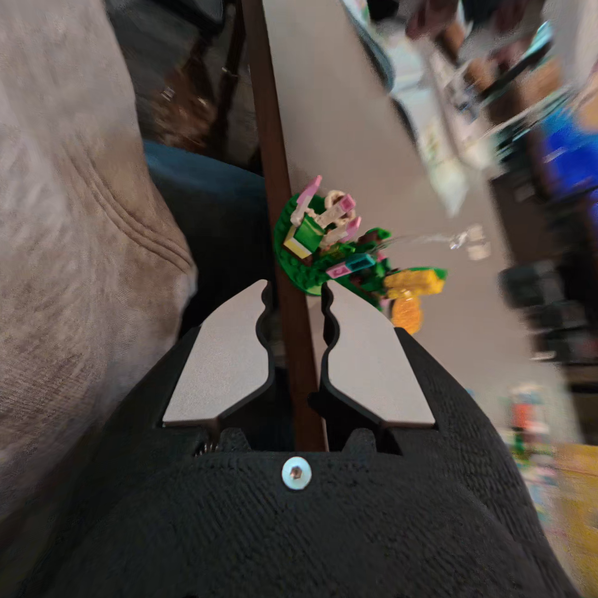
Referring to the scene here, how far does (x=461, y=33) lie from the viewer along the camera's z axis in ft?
1.820

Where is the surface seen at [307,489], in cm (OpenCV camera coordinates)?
(0.2, 3.6, 4.8)

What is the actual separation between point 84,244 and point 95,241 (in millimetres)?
33

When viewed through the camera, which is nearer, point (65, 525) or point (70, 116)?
point (65, 525)

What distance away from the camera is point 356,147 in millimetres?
248

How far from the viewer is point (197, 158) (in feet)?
0.934

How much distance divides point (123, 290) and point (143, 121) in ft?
3.328

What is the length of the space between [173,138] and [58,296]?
71.3 centimetres

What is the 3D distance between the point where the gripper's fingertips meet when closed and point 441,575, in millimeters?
120

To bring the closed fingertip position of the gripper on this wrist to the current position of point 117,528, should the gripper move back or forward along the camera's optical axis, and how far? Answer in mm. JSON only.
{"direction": "back", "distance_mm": 102}

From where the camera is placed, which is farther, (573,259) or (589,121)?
(573,259)

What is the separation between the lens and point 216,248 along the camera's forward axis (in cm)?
26.5

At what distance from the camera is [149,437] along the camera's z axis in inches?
2.35

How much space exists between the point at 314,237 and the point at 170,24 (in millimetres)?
1495

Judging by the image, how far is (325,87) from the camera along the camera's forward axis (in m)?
0.239

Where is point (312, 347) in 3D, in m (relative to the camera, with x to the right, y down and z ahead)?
(0.009, 0.031, 0.163)

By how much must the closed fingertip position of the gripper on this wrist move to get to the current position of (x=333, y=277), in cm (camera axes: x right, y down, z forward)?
(2.3, -0.6, 2.0)

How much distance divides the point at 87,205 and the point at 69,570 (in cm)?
12.0

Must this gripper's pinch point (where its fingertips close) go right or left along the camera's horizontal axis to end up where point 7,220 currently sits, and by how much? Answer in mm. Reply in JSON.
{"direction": "left", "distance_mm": 67}

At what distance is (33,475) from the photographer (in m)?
0.073

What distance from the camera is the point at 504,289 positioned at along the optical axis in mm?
449

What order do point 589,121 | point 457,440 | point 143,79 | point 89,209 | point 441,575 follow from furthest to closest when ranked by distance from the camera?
point 143,79
point 589,121
point 89,209
point 457,440
point 441,575

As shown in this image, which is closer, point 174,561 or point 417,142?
point 174,561

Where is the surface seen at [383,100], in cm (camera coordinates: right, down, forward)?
(10.5, -24.7, 31.3)

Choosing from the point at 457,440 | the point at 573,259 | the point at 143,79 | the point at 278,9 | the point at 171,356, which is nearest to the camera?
the point at 457,440

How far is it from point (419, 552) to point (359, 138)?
0.301m

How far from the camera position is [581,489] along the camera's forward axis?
0.417 m
